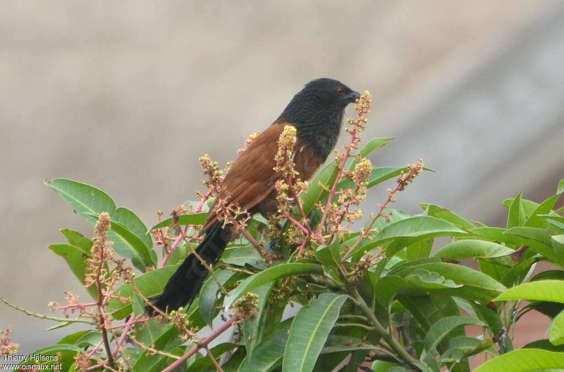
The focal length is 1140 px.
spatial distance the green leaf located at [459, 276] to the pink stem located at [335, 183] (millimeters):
164
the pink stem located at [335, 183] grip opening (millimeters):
5
